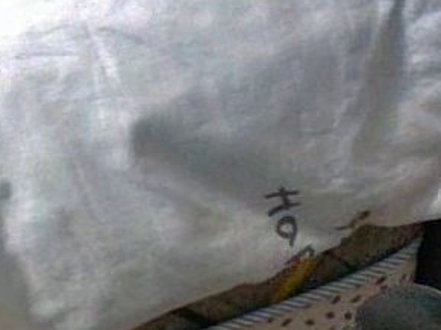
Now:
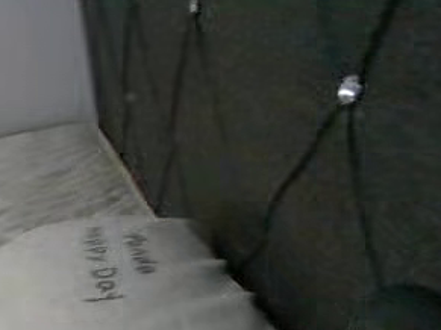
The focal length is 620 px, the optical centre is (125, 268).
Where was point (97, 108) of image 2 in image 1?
out of view
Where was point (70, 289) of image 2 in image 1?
out of view
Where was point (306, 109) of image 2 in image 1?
out of view
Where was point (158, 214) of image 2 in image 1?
out of view
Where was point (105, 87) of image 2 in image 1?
out of view
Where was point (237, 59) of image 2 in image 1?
out of view
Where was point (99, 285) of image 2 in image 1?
out of view
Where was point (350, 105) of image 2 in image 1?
out of view
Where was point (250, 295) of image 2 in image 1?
out of view
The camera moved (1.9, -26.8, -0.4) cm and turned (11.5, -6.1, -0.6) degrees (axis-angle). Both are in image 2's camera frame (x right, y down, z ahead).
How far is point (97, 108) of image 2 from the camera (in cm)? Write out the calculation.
In image 1: out of view, so can't triangulate
Estimated depth: about 135.6 cm
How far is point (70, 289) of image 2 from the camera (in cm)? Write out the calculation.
In image 1: out of view, so can't triangulate
Estimated depth: about 52.4 cm
